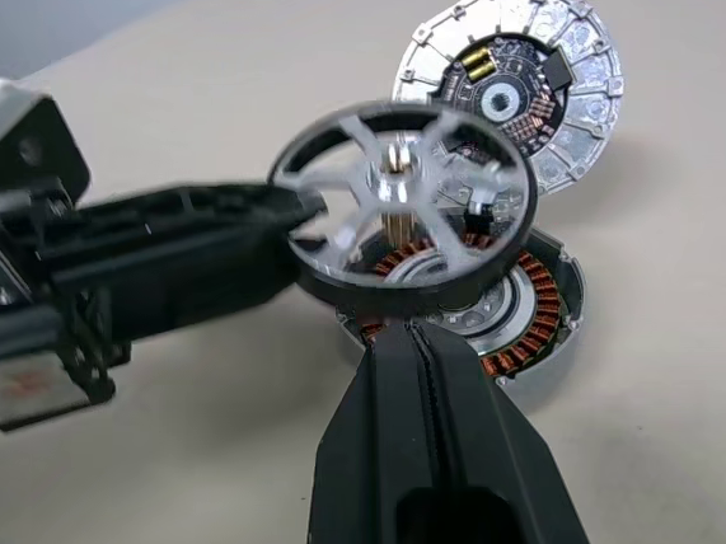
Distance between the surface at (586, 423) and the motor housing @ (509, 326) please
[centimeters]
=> 4.3 centimeters
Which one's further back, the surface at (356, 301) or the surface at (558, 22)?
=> the surface at (558, 22)
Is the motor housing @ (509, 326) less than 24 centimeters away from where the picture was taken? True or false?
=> true
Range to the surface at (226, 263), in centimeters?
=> 13.5 centimeters
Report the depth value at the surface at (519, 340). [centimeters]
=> 17.7 centimeters
